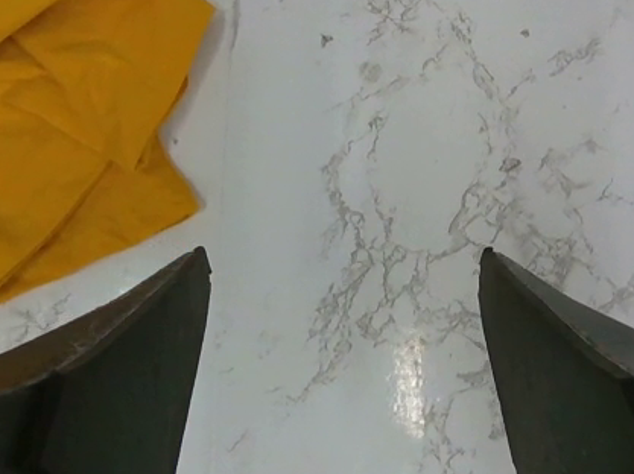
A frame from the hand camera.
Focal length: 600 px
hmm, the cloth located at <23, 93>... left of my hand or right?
Left
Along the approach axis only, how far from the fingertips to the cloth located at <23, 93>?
~0.161 m
